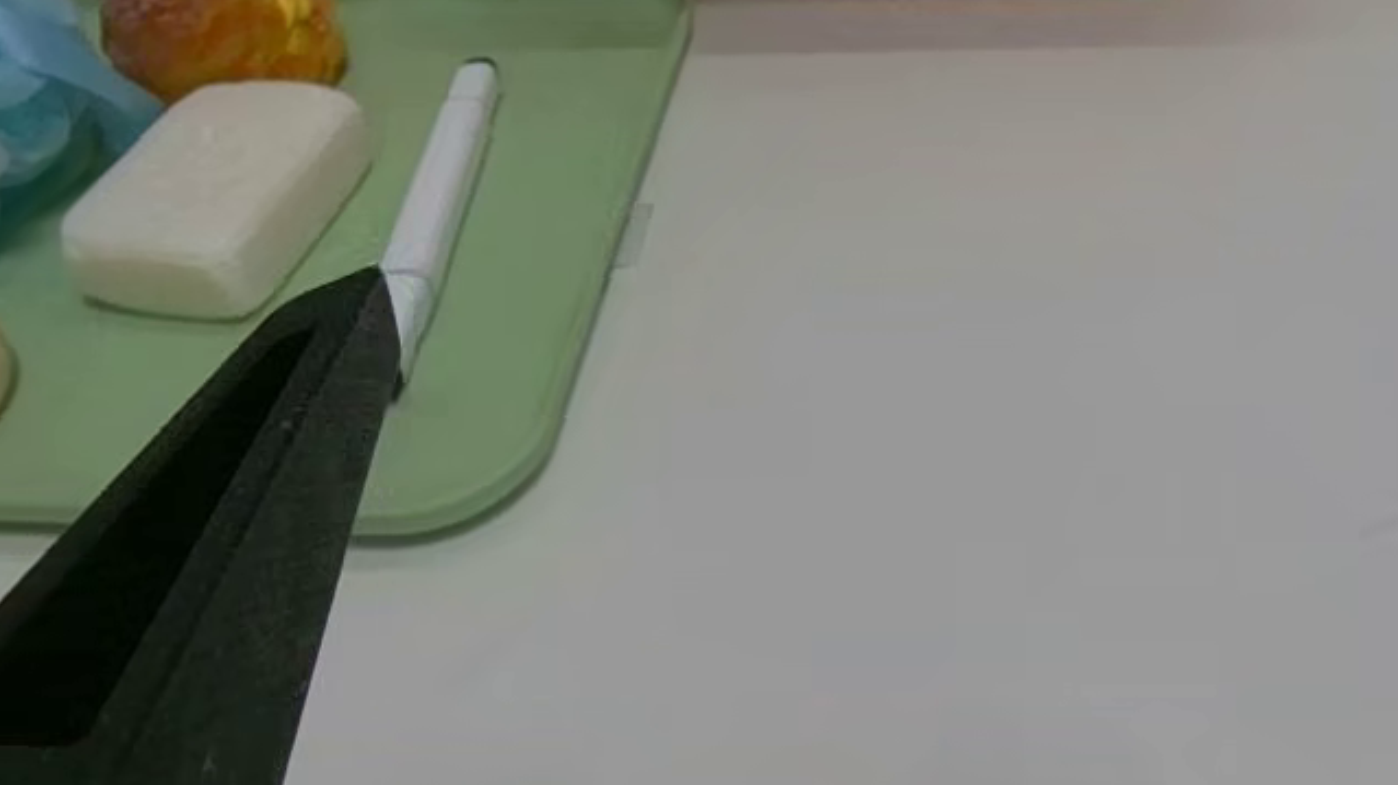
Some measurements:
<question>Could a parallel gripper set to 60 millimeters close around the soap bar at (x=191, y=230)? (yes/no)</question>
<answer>no</answer>
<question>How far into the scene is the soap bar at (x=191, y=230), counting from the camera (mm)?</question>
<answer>386 millimeters</answer>
